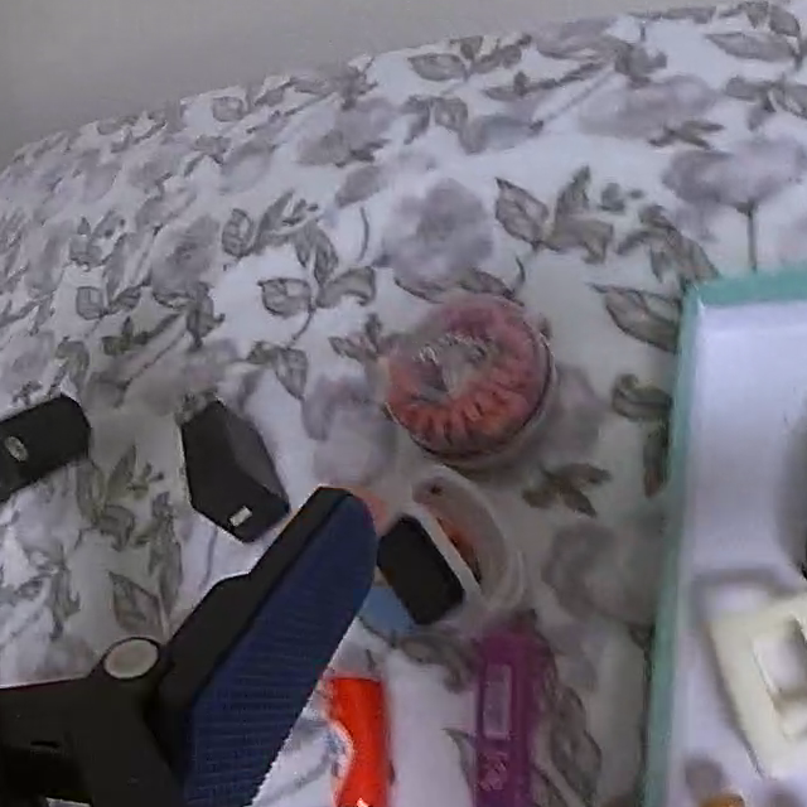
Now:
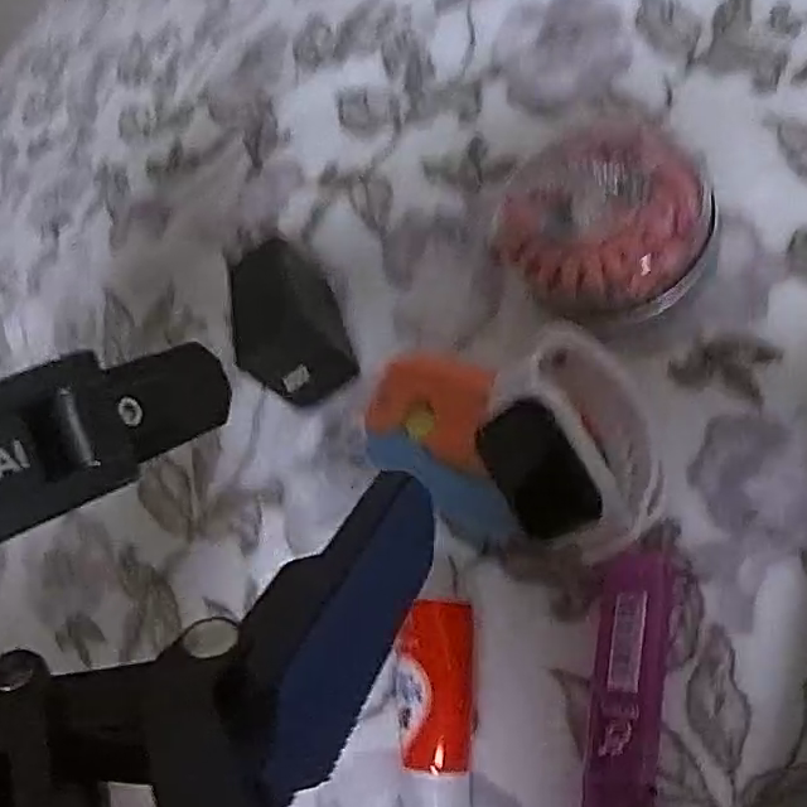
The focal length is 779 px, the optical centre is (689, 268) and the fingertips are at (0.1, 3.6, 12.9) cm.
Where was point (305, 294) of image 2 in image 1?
[241, 446]
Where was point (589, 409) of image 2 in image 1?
[457, 525]
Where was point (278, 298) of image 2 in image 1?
[217, 448]
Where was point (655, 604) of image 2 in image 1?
[518, 672]
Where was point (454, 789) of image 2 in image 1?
out of view
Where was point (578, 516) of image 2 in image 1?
[448, 603]
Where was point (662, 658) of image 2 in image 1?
[527, 714]
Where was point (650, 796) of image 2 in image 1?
out of view
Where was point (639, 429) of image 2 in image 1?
[499, 540]
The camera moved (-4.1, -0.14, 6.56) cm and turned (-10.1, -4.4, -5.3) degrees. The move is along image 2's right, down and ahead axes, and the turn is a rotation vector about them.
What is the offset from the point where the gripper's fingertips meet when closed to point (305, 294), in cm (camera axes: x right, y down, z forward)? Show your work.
Same point in image 1: (241, 446)
Lens distortion: too large to triangulate
Estimated depth ≈ 24.9 cm
Right of the camera ≈ -13.4 cm
Down from the camera ≈ 0.9 cm
Offset = (right, down, depth) − fingertips = (-13.4, 0.9, 24.9) − (0.1, 3.6, 12.9) = (-13.5, -2.7, 12.0) cm
Is that point where the fingertips would close? no
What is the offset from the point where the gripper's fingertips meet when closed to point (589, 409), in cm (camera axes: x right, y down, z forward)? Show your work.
Same point in image 1: (457, 525)
Lens distortion: too large to triangulate
Estimated depth ≈ 22.6 cm
Right of the camera = (x − centre x) × depth ÷ focal length = (589 − 689) × 22.6 ÷ 779 = -2.9 cm
Down from the camera = (y − centre y) × depth ÷ focal length = (409 − 268) × 22.6 ÷ 779 = 4.1 cm
Offset = (right, down, depth) − fingertips = (-2.9, 4.1, 22.6) − (0.1, 3.6, 12.9) = (-3.0, 0.5, 9.7) cm
Is that point where the fingertips would close? no
